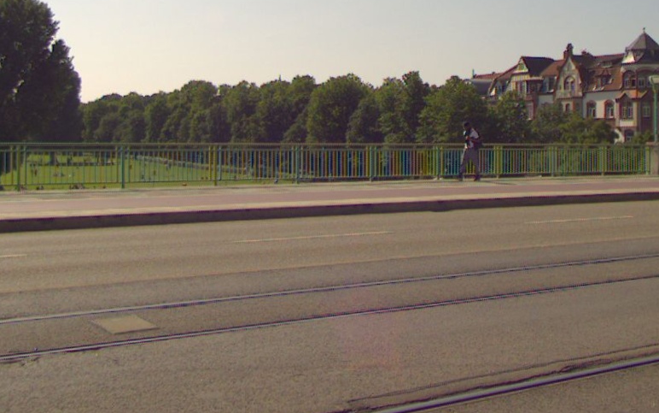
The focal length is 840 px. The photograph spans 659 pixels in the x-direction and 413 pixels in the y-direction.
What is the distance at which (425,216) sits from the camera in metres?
15.2

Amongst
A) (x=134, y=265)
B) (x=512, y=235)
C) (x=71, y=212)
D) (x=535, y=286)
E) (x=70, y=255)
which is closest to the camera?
(x=535, y=286)

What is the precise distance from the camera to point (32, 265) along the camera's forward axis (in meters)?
9.04

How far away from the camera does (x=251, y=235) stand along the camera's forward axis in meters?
11.7

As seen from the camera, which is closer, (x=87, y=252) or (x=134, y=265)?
(x=134, y=265)

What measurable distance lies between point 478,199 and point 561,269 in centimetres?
1081

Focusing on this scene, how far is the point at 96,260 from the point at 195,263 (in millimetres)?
1232

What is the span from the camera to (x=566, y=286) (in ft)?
25.7

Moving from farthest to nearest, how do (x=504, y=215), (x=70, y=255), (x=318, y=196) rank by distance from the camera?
(x=318, y=196) > (x=504, y=215) > (x=70, y=255)

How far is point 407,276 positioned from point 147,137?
1348 centimetres

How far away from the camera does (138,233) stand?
1229 centimetres

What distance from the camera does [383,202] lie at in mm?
18085

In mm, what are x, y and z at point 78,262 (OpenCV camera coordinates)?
(-2759, 583, 9150)

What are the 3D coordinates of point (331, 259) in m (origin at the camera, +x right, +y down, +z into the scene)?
(0.01, 0.52, 8.88)

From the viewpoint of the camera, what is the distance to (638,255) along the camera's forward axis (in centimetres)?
980

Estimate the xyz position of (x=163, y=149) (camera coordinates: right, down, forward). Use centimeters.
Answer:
(-415, -136, 2064)

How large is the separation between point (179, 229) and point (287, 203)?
4078mm

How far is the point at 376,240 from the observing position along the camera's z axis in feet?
38.0

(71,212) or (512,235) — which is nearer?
(512,235)

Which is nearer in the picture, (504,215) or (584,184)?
(504,215)

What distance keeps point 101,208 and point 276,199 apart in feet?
11.7

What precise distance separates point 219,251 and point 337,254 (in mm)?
1705

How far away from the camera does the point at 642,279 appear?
319 inches
